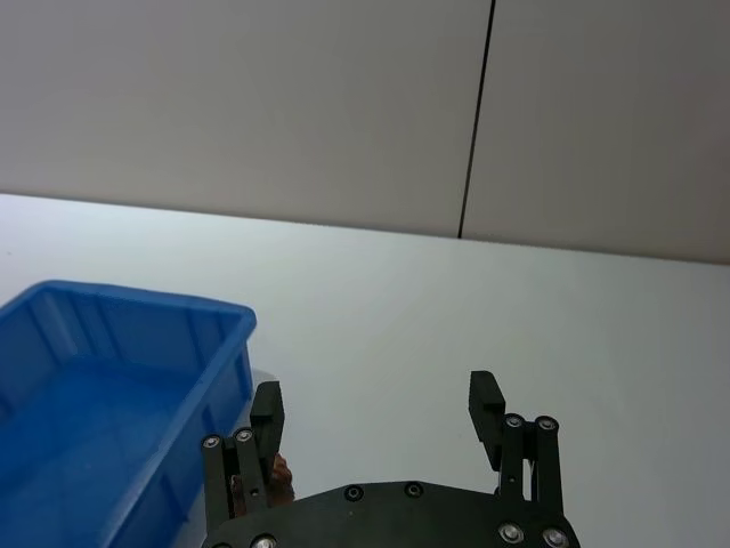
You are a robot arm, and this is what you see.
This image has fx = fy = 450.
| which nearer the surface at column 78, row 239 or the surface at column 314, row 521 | The surface at column 314, row 521. |
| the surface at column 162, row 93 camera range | 514 millimeters. |
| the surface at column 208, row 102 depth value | 512 millimeters. |
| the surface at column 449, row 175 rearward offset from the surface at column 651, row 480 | 223 millimeters. |
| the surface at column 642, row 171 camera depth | 471 millimeters. |
